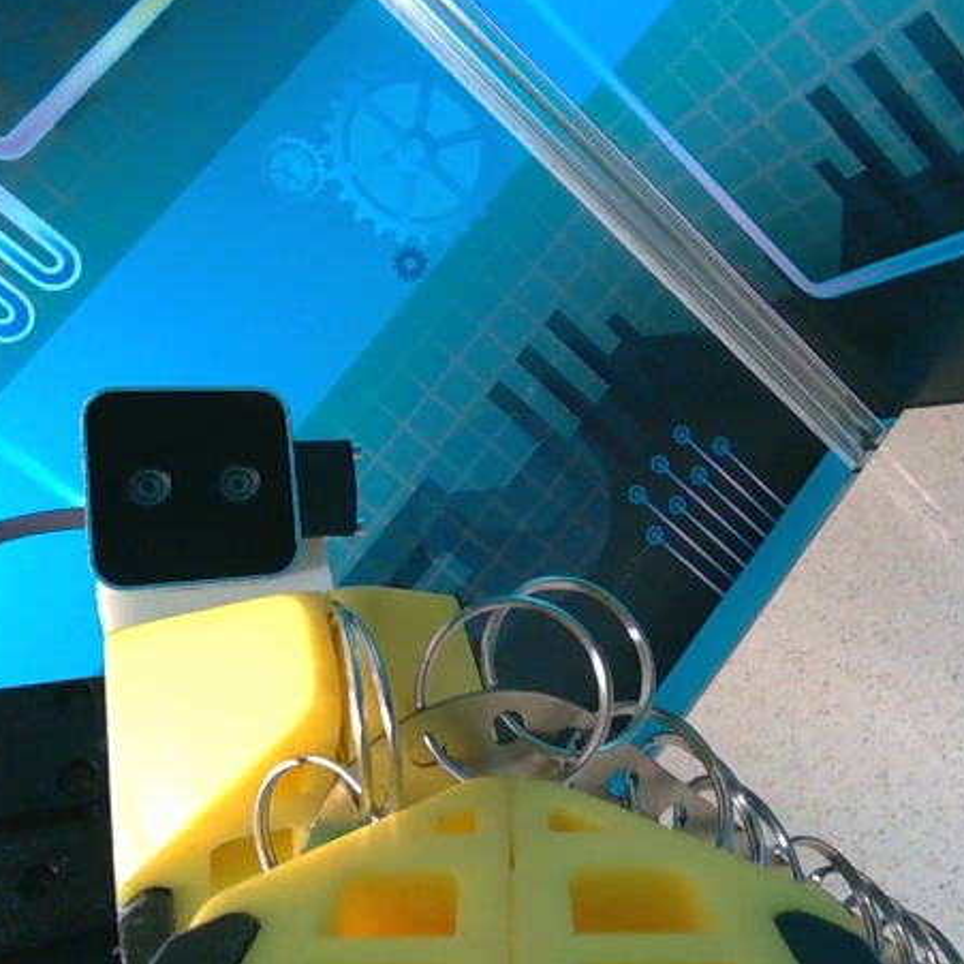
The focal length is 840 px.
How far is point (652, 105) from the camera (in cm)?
67.0
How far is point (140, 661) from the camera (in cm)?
10.4
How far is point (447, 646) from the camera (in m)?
0.11
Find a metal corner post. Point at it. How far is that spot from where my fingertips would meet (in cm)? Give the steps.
Where the fingertips would meet: at (513, 823), depth ≈ 9.3 cm
Metal corner post: at (452, 28), depth ≈ 70.2 cm
Forward = object depth - fingertip depth = 70.2 - 9.3 = 60.9 cm
Right of the fingertips ≈ -4.3 cm
Down from the fingertips ≈ -44.4 cm
Distance = √(forward² + right² + down²) = √(60.9² + (-4.3)² + (-44.4)²) = 75.5 cm
